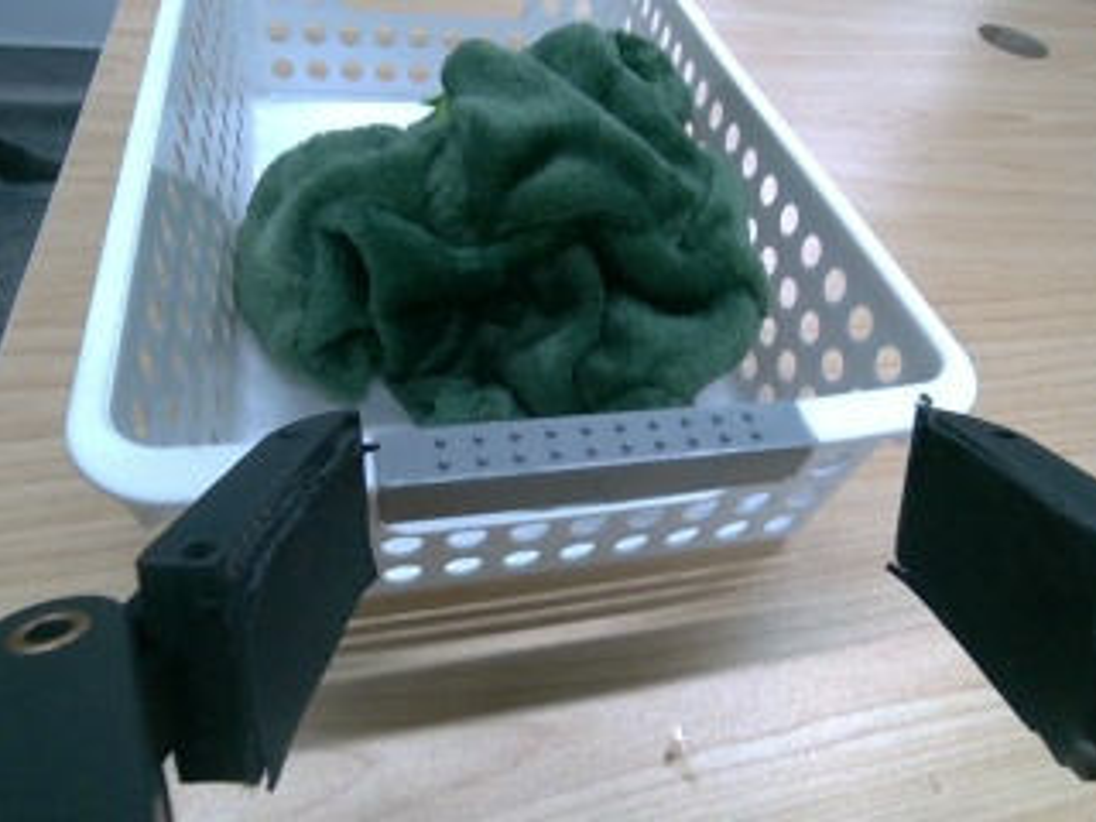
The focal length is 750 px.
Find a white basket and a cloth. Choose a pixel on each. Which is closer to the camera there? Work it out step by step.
White basket: pixel (539, 494), depth: about 13.1 cm
Cloth: pixel (494, 258), depth: about 18.7 cm
Compare the depths: 13.1 < 18.7
Closer: white basket
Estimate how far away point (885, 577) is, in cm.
21.1
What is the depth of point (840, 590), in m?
0.206
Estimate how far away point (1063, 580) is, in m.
0.072
